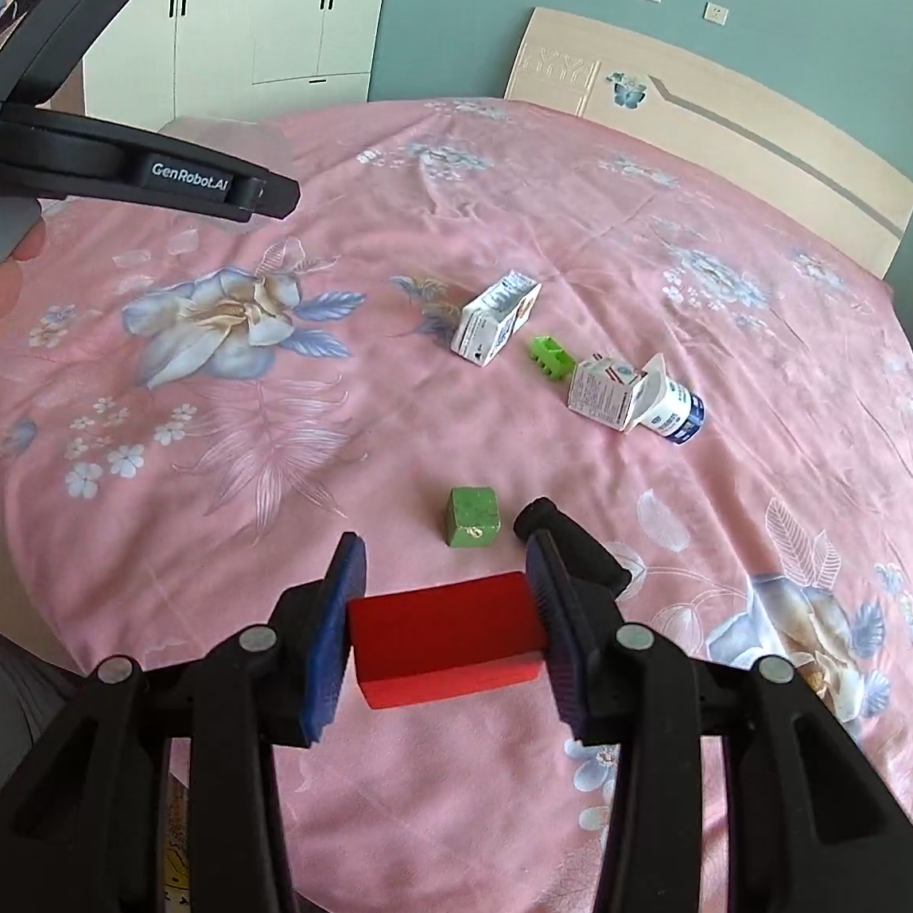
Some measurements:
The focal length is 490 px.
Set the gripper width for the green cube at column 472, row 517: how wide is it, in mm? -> 35 millimeters.
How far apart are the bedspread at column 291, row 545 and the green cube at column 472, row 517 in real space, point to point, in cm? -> 11.5 centimeters.
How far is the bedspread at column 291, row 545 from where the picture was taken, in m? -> 0.287 meters.
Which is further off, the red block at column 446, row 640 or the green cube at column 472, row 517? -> The green cube.
